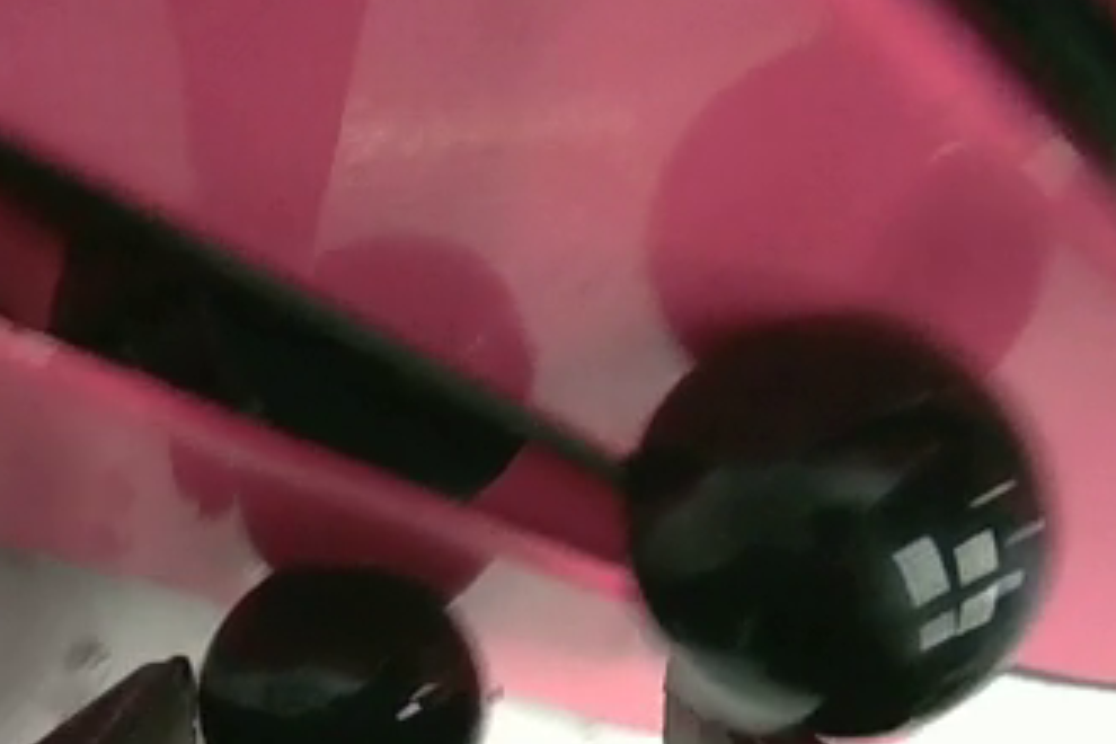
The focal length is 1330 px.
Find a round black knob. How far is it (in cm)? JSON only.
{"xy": [833, 495], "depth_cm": 8.6}
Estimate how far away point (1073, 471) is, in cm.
11.0
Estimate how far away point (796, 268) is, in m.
0.089
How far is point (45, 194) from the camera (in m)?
0.096
